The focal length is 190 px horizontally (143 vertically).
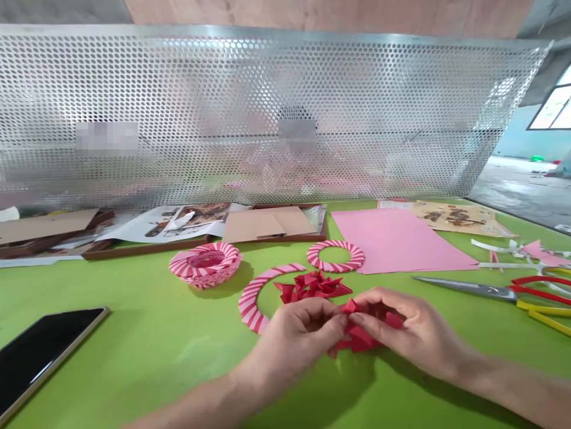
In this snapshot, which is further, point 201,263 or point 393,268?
point 201,263

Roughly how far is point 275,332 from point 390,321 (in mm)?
131

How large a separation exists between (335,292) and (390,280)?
0.095 meters

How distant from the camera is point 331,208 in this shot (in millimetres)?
559

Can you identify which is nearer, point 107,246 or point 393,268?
point 393,268

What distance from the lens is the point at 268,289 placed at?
0.981ft

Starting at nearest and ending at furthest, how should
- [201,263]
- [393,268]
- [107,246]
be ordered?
[393,268] → [201,263] → [107,246]

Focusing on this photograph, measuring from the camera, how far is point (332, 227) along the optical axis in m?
0.462

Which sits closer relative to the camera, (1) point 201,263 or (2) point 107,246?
(1) point 201,263

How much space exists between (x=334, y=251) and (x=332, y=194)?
0.390m

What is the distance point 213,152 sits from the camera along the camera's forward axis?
1.099m

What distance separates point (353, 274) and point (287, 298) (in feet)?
0.388

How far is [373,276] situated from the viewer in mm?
294

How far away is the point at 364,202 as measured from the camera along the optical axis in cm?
59.9

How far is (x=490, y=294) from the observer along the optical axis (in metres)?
0.225

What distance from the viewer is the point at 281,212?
524 mm

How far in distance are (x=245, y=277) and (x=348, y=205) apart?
40.1cm

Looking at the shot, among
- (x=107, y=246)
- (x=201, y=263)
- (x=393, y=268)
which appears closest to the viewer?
(x=393, y=268)

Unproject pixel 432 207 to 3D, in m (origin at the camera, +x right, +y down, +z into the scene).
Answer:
(0.449, -0.028, 0.513)

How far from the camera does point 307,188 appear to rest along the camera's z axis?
76.2 centimetres

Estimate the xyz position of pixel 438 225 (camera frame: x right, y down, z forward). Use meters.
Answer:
(0.373, 0.038, 0.409)

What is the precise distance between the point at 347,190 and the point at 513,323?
1.970ft

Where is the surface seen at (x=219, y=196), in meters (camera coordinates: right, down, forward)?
(-0.214, -0.080, 0.670)
